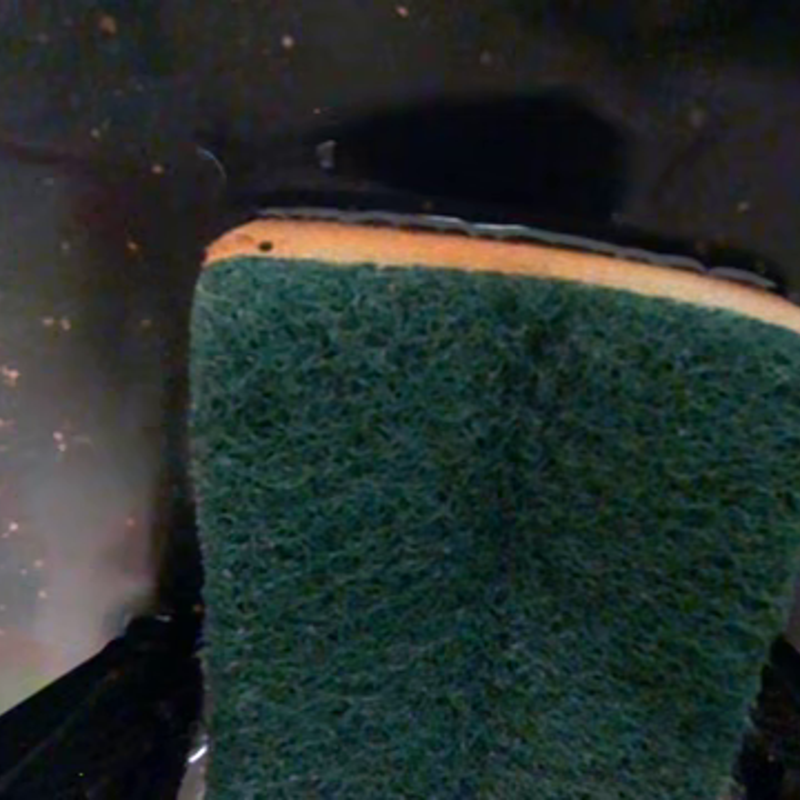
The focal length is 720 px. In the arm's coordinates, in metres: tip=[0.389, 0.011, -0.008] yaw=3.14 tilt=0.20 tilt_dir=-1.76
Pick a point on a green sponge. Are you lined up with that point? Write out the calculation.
Green sponge: at (510, 534)
Going straight down, the gripper lands at: (443, 657)
Offset right in the picture ≈ 0.006 m
Offset up in the picture ≈ 0.024 m
Picture right, in the arm's axes = (cos(yaw), sin(yaw)) = (cos(3.14), sin(3.14)) = (-1.000, 0.002)
Picture up, in the arm's axes = (-sin(yaw), cos(yaw)) = (-0.002, -1.000)
Move = offset right · picture right + offset up · picture up = 0.006 · (-1.000, 0.002) + 0.024 · (-0.002, -1.000) = (-0.006, -0.024) m
Target = tip + move = (0.389, 0.011) + (-0.006, -0.024) = (0.383, -0.013) m
Length of the move = √((-0.006)² + (-0.024)²) = 0.025 m
Lined up (within 0.02 m)? 0.025 ≥ 0.02, so no
